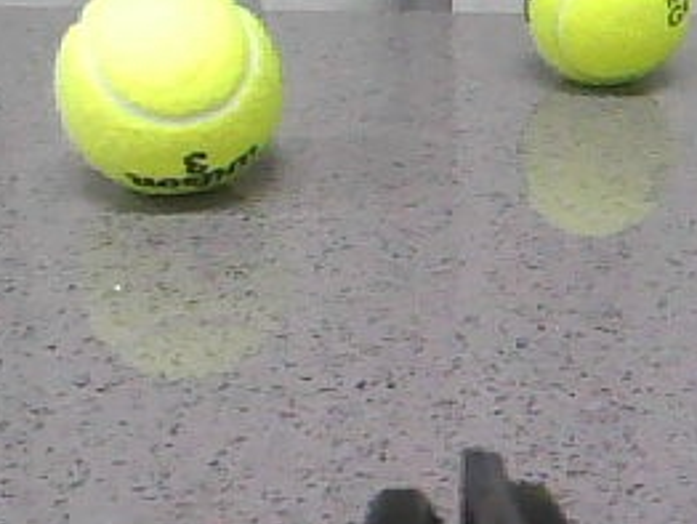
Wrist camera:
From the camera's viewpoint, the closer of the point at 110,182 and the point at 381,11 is the point at 110,182.
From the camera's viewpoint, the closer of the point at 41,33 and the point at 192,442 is the point at 192,442.
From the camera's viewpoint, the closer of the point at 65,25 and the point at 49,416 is the point at 49,416.
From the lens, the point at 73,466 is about 28.8 cm away.
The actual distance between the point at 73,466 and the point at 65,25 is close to 40.1 cm.
